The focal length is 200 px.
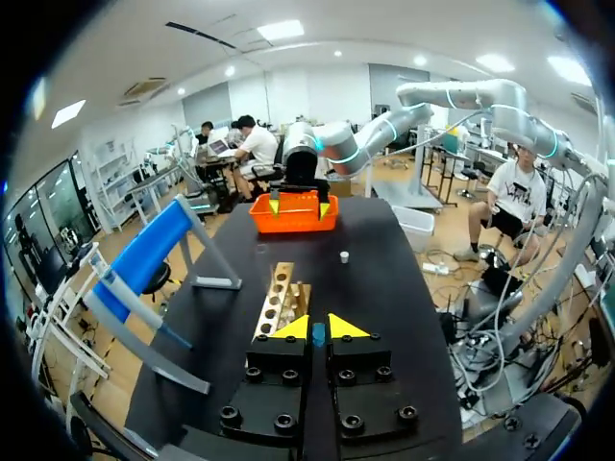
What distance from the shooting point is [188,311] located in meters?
0.434

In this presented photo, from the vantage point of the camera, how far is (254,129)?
216.9 centimetres

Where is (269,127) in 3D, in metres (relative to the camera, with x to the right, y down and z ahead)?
(-1.159, -2.741, 4.295)

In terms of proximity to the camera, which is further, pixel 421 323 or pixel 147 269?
pixel 421 323

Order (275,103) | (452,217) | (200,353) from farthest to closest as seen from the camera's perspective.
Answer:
(275,103) > (452,217) > (200,353)

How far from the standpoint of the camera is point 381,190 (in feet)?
8.299

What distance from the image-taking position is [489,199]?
114.0 centimetres

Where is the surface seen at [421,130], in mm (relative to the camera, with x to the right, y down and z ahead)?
(1280, -1363, 2013)

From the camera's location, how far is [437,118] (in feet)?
13.808

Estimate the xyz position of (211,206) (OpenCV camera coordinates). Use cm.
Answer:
(-143.2, -45.6, 248.2)

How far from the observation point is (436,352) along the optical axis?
31.3 cm

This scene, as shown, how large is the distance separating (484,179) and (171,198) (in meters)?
6.837

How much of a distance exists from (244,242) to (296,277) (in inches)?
9.93

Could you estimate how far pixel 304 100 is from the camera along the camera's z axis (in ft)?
13.770

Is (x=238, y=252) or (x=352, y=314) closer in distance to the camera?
(x=352, y=314)

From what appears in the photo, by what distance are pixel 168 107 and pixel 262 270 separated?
638.6cm

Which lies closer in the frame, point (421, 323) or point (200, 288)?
point (421, 323)

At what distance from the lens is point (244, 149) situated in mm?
2151

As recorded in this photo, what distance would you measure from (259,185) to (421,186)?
2.385 m

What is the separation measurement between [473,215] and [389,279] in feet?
4.662

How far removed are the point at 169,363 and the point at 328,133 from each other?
635mm

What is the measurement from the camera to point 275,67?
3.613 metres

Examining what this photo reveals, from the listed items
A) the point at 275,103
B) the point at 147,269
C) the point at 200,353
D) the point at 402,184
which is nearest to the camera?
the point at 147,269
